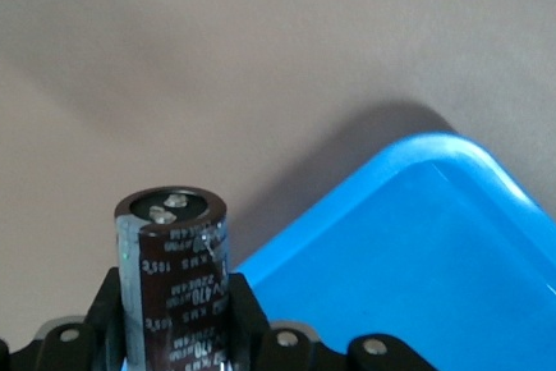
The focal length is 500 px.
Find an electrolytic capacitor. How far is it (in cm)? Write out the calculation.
Location: (174, 262)
Edge pixels: (122, 309), (227, 305)
Size in the image = sqrt((227 - 122)^2 + (309 - 305)^2) = 105 px
Real size ≈ 2.8 cm
Depth = focal length * real size / size in the image = 500 * 2.8 / 105 = 13.3 cm
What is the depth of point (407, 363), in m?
0.106
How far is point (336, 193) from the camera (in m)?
0.246
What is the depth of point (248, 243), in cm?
29.8
